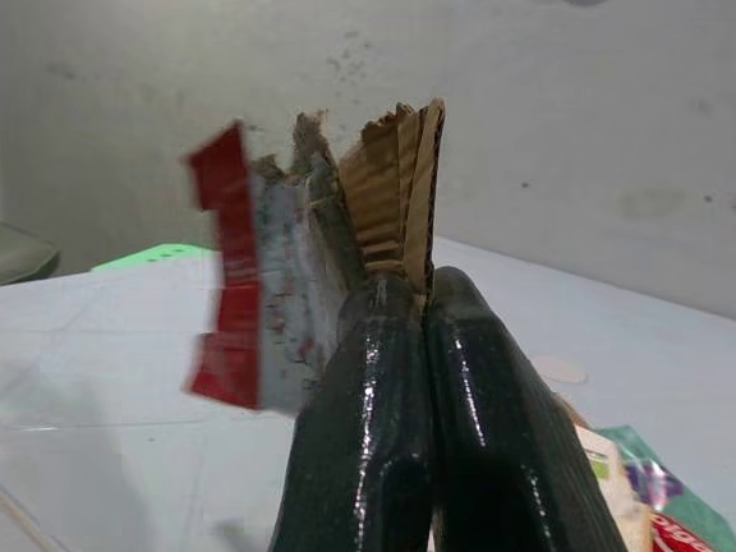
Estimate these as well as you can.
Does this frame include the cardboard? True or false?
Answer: True
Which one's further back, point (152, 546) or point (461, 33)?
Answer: Point (461, 33)
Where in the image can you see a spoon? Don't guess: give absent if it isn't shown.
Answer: absent
